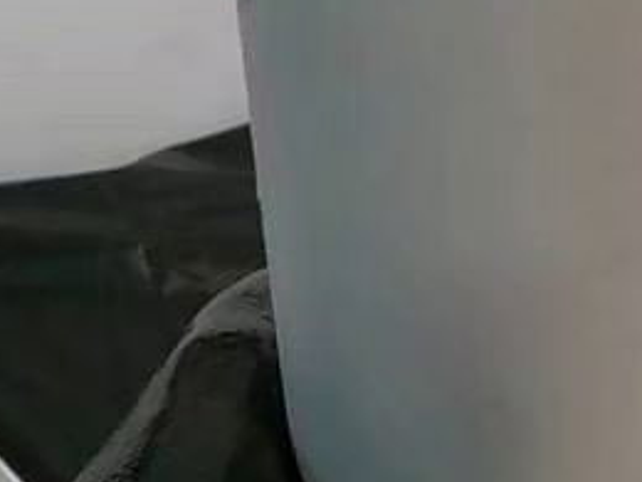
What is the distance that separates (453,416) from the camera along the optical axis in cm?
6.0

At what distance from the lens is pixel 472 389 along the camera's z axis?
59 mm

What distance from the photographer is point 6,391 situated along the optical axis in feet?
1.529

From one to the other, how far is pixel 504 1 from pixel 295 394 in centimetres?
3.2

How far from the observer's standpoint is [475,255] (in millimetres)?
55

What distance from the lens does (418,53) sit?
5.2 cm

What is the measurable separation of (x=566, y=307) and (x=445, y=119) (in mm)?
13

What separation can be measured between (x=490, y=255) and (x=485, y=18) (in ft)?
0.043

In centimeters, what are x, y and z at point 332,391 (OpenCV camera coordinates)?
(0.1, 1.0, 6.5)

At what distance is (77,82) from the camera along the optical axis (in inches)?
24.41

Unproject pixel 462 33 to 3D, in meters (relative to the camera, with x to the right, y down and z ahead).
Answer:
(0.007, -0.011, 0.051)

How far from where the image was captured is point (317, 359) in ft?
0.212

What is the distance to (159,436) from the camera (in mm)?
67

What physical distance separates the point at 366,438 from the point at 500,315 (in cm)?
1.4

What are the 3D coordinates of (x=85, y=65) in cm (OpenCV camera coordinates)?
(-14.3, -10.8, 61.5)

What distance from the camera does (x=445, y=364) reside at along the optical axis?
59mm

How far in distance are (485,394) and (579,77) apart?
20 millimetres

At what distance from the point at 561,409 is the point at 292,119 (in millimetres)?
23
